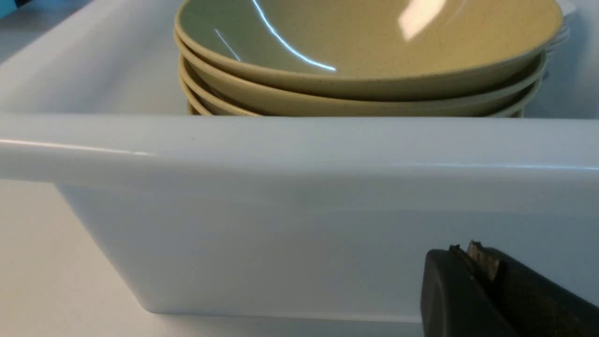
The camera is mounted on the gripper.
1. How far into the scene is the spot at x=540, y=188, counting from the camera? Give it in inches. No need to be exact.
about 5 in
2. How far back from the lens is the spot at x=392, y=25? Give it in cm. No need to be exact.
about 32 cm
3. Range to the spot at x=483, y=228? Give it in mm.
about 165 mm
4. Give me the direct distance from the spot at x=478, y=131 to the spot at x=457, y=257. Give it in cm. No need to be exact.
about 5 cm
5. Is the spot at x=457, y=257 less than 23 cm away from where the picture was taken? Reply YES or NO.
YES
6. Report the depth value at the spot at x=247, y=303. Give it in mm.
about 225 mm
